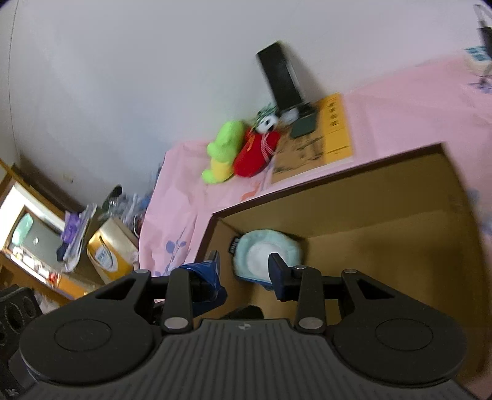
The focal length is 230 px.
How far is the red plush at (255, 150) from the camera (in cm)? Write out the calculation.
True span ≈ 11.2 cm
Opposite edges: (245, 177), (263, 134)
Span in the image = √((263 − 245)² + (177 − 134)²) = 47 px
Depth = focal length × true span / span in the image = 230 × 11.2 / 47 = 54.8 cm
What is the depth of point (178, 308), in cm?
6.8
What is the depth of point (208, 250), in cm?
31.4
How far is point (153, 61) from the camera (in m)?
0.52
